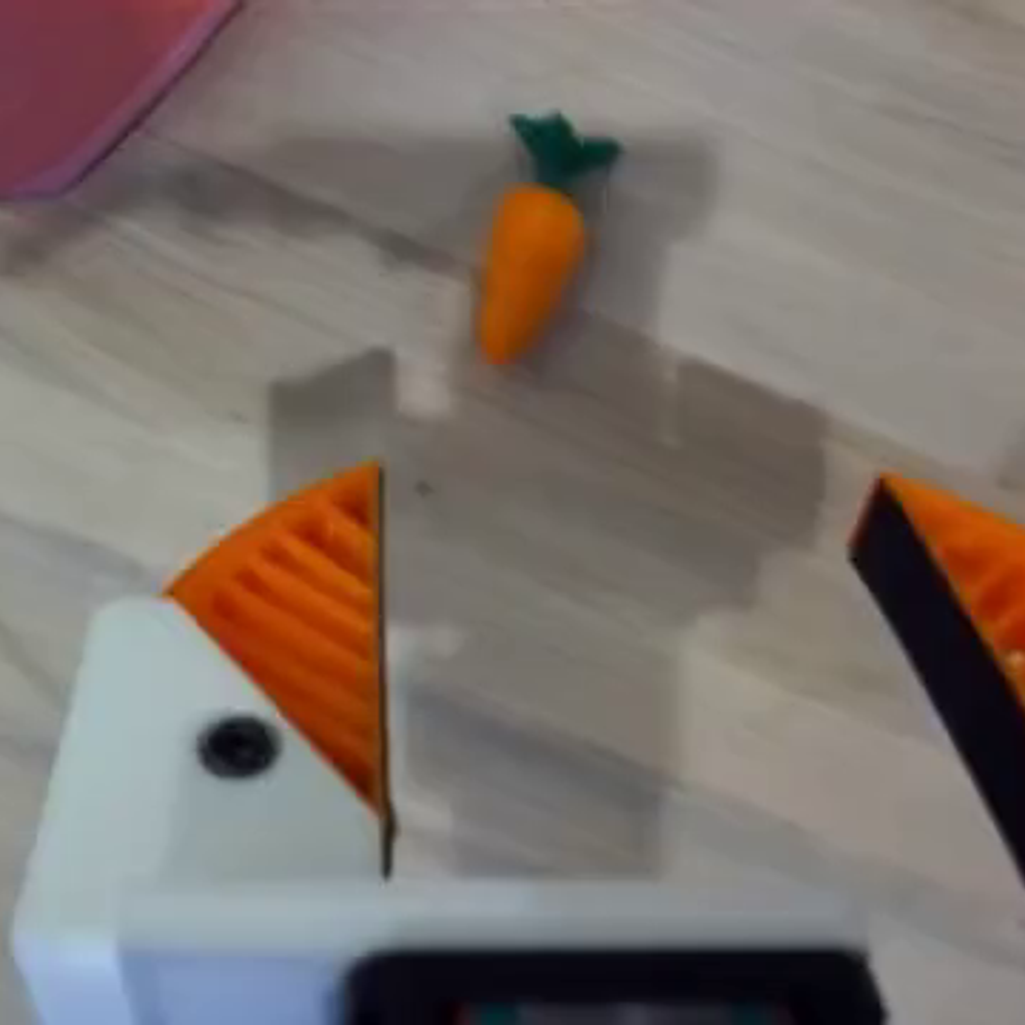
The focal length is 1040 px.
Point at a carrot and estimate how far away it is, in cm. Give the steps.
Location: (539, 229)
Opposite edges: (522, 351), (569, 122)
Span in the image = √((569 − 522)² + (351 − 122)²) = 234 px
Physical span ≈ 7.7 cm
Depth = focal length × physical span ÷ span in the image = 1040 × 7.7 ÷ 234 = 34.2 cm
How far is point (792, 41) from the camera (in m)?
0.344
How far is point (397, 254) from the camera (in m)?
0.354
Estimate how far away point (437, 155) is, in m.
0.351
